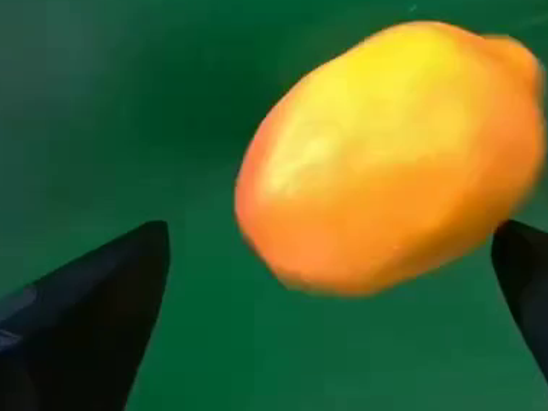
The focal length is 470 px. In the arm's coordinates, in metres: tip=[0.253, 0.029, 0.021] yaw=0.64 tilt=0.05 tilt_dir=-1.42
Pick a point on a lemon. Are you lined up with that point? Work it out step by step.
Lemon: pixel (395, 155)
Spot straight below the gripper: (345, 249)
Offset right in the picture ≈ 0.008 m
Offset up in the picture ≈ 0.027 m
Picture right, in the arm's axes = (cos(yaw), sin(yaw)) = (cos(0.64), sin(0.64)) = (0.802, 0.597)
Picture up, in the arm's axes = (-sin(yaw), cos(yaw)) = (-0.597, 0.802)
Move = offset right × picture right + offset up × picture up = 0.008 × (0.802, 0.597) + 0.027 × (-0.597, 0.802) = (-0.010, 0.026) m
Goal = tip + move = (0.253, 0.029) + (-0.010, 0.026) = (0.243, 0.055) m
Length of the move = √((-0.010)² + 0.026²) = 0.028 m
Lined up (within 0.02 m)? 0.028 ≥ 0.02, so no
